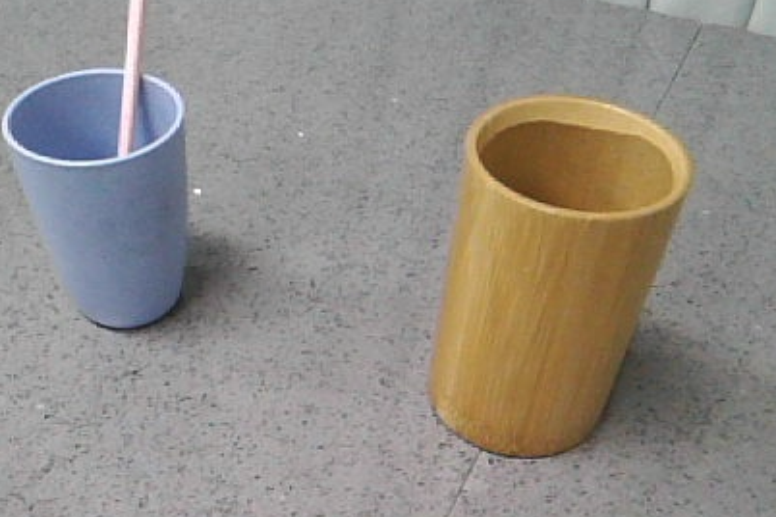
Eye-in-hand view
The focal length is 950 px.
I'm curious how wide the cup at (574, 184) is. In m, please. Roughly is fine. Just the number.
0.08
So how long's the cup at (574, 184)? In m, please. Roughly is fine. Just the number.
0.15
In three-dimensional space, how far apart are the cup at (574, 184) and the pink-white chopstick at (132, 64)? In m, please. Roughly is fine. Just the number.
0.20
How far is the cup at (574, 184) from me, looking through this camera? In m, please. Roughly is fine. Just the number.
0.40
